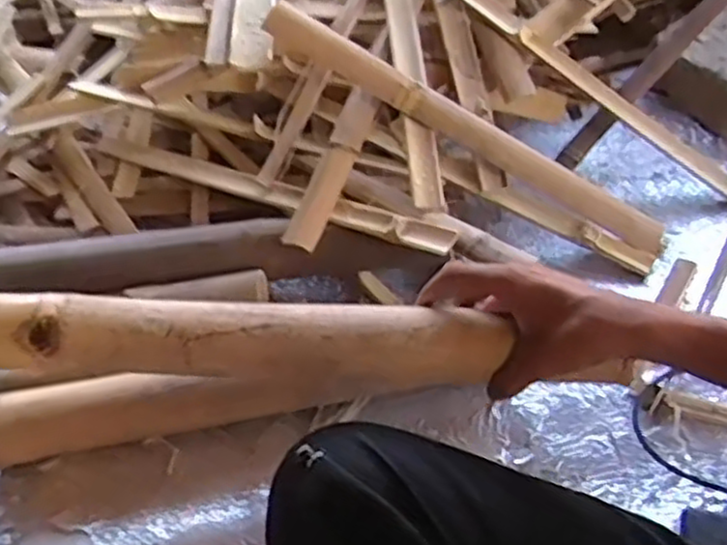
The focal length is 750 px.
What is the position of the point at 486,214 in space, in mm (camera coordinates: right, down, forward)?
(155, -73, 934)

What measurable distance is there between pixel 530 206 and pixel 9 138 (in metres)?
0.692

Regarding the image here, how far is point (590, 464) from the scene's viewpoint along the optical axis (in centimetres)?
70.5

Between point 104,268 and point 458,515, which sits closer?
point 458,515

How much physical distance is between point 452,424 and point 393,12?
0.514 meters

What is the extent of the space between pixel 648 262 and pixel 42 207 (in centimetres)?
77.0

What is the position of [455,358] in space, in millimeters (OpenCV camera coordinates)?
(70, 64, 560)

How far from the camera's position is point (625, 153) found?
3.234 ft

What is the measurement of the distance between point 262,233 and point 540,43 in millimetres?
417

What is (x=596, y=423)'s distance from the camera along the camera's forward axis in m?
0.725

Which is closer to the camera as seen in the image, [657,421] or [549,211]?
[657,421]

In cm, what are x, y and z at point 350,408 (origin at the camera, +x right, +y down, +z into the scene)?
(-1.3, 13.9, 76.9)

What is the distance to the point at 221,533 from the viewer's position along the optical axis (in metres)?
0.699

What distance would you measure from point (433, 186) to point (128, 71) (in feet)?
1.503

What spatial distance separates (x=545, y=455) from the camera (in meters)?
0.714

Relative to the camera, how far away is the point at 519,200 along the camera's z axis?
0.881 meters

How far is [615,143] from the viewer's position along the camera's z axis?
999 millimetres

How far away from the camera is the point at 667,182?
937 mm

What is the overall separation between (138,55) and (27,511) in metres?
0.578

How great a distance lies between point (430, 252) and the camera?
789 millimetres

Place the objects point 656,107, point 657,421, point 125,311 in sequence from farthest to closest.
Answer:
1. point 656,107
2. point 657,421
3. point 125,311

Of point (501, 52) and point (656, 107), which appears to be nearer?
point (501, 52)

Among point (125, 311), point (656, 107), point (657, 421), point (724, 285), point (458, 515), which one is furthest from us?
point (656, 107)
